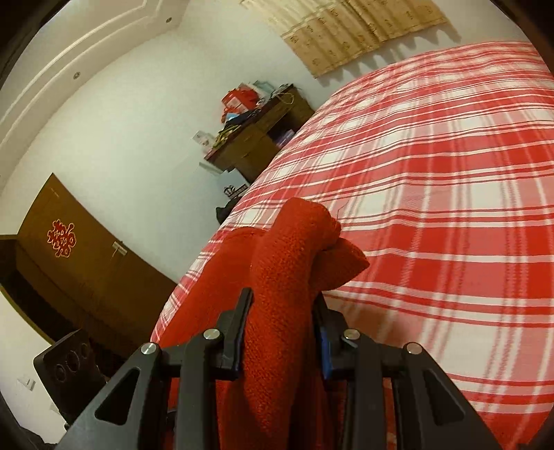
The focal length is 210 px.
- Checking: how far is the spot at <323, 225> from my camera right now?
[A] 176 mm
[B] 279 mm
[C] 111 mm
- [C] 111 mm
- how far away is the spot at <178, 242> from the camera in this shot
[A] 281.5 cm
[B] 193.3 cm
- [B] 193.3 cm
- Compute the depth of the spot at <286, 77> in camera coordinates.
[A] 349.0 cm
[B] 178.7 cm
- [B] 178.7 cm
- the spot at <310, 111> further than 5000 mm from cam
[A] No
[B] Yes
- [A] No
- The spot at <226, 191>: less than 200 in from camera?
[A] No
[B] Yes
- [B] Yes
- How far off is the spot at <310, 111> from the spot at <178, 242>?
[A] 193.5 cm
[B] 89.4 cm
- [A] 193.5 cm
